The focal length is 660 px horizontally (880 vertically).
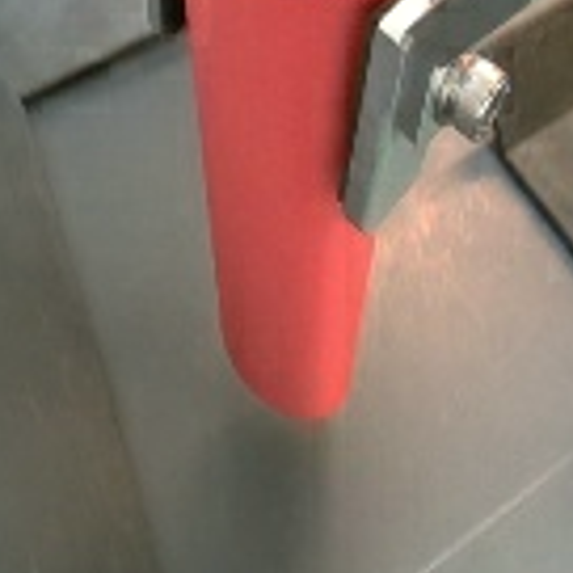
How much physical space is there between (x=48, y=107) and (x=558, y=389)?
0.895ft

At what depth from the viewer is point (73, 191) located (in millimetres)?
326

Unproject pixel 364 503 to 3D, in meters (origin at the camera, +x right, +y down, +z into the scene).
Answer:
(0.029, 0.062, 0.261)

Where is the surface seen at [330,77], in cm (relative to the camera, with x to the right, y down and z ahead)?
(0.9, -3.4, 14.0)

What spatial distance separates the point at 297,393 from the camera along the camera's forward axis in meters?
0.23

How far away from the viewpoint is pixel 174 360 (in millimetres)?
286

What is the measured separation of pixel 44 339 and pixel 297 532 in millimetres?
114

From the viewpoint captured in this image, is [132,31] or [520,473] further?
[132,31]

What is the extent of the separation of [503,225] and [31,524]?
0.23 m

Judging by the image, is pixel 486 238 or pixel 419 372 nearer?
pixel 419 372

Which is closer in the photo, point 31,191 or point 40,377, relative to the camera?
point 40,377

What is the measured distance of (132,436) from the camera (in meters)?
0.27

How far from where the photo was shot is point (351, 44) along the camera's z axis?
0.14 meters

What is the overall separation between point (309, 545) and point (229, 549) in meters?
0.03

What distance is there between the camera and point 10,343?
24.4 centimetres

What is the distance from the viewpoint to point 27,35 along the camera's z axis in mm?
341

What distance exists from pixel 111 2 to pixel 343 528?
0.791 feet

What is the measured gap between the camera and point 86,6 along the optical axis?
34.9cm

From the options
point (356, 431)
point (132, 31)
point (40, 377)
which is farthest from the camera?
point (132, 31)

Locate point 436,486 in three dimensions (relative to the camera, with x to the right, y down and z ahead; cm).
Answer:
(5.7, 5.7, 26.4)

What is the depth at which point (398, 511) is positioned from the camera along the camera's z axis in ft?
0.85

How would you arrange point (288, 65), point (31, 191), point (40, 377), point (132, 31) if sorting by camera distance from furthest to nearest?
point (132, 31) → point (31, 191) → point (40, 377) → point (288, 65)

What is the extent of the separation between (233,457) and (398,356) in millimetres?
77
